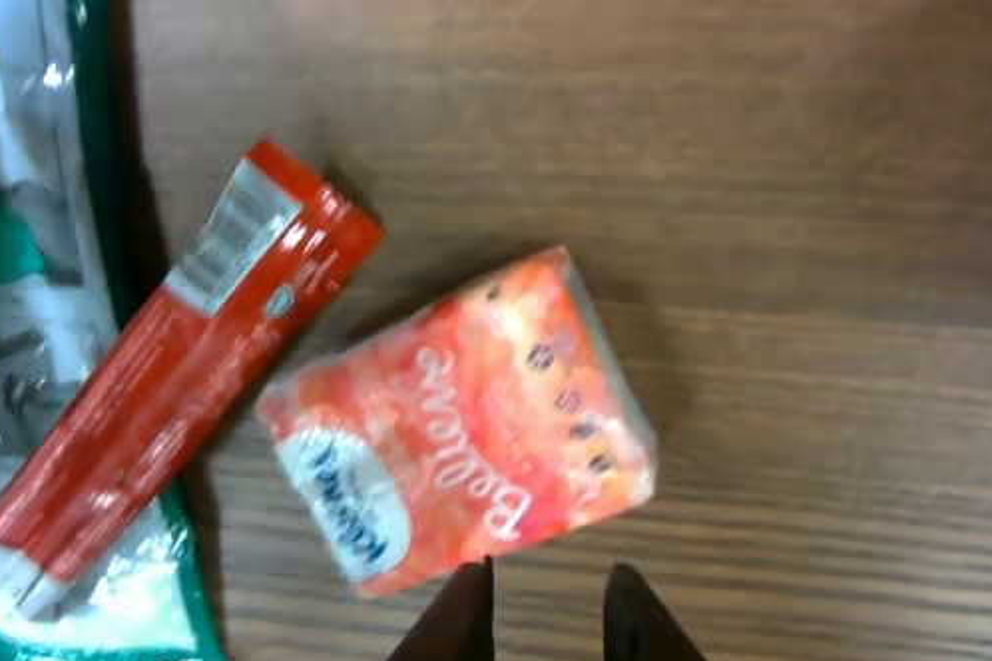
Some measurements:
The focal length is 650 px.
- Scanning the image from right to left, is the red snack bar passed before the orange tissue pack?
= no
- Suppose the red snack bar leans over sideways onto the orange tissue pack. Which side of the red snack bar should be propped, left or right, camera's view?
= right
